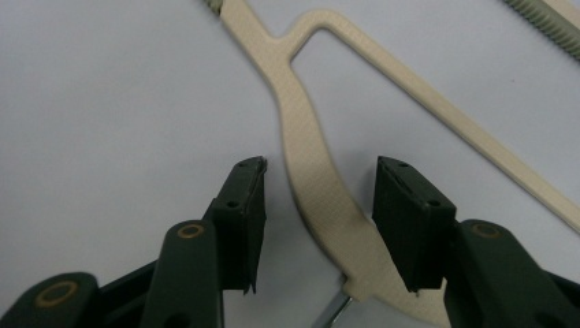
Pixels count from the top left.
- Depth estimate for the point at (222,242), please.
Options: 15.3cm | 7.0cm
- 7.0cm
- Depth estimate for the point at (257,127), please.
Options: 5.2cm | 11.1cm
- 11.1cm
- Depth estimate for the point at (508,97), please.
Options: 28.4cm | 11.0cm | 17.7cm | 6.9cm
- 11.0cm
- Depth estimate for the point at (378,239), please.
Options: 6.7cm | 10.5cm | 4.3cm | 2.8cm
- 10.5cm
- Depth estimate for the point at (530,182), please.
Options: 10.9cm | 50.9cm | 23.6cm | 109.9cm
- 10.9cm
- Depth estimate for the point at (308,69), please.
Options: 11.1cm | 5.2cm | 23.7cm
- 11.1cm
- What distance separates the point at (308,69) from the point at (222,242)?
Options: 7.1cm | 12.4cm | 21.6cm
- 7.1cm
